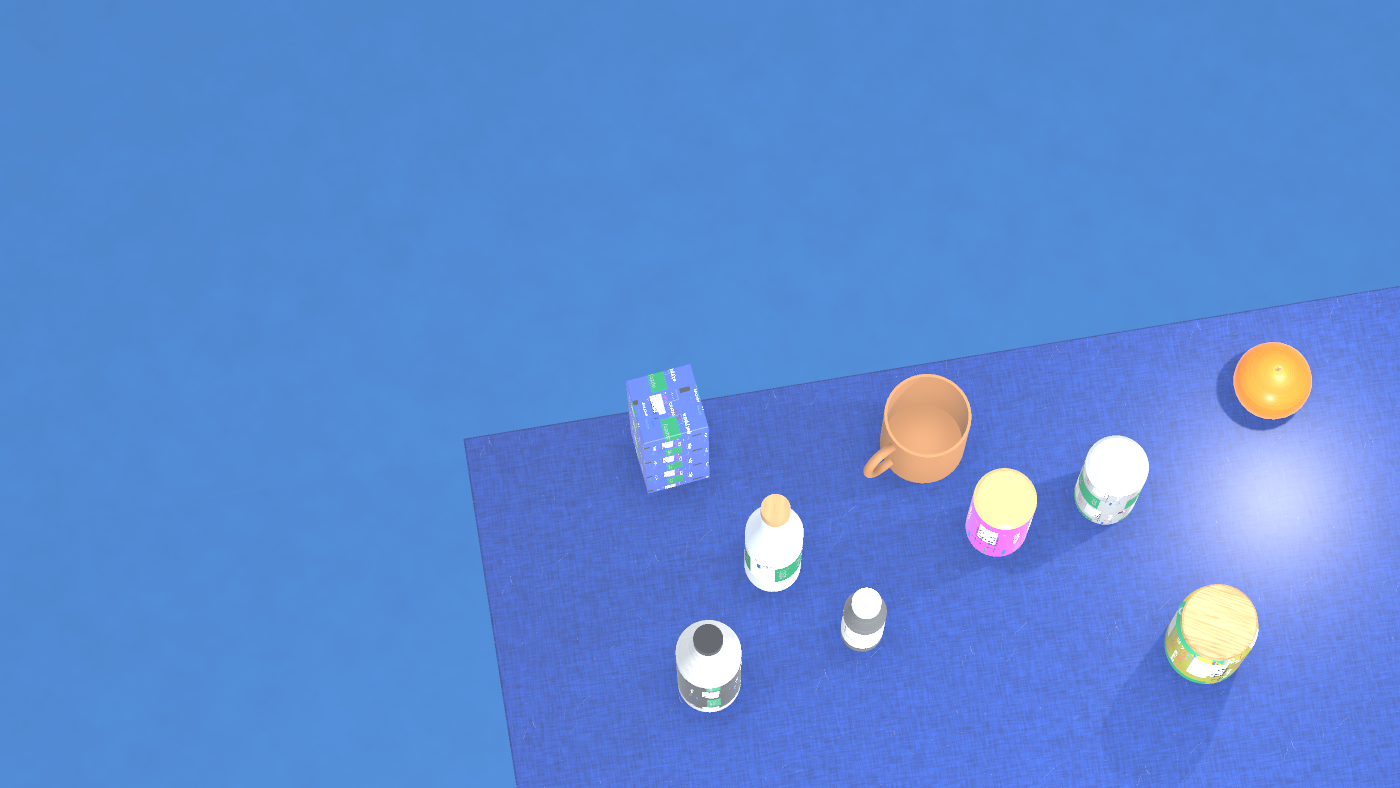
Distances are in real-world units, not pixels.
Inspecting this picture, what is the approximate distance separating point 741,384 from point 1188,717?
1.207 m

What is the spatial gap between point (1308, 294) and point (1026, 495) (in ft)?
4.193

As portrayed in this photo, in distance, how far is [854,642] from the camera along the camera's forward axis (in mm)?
3344

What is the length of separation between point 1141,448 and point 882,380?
0.309 meters

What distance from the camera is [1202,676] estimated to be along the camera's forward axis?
10.916 ft

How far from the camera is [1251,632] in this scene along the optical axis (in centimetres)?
325.9

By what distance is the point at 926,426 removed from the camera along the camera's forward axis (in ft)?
11.308

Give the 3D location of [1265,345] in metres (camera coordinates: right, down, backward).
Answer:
(0.604, -0.052, -3.409)

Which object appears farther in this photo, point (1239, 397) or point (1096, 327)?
point (1096, 327)

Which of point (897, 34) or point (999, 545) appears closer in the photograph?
point (999, 545)

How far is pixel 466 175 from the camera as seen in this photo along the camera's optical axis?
450.9 cm

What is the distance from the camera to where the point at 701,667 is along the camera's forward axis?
126.24 inches

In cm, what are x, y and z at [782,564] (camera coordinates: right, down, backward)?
(8.5, 17.6, -328.9)

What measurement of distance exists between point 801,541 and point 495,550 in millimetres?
354

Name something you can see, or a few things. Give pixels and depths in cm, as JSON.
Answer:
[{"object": "can", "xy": [1111, 479], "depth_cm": 330.5}, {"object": "bottle", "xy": [863, 620], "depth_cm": 327.2}]

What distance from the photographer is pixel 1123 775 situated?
333.7 centimetres

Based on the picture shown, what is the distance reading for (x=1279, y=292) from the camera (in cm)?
444.8

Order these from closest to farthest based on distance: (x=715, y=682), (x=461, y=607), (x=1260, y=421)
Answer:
(x=715, y=682)
(x=1260, y=421)
(x=461, y=607)
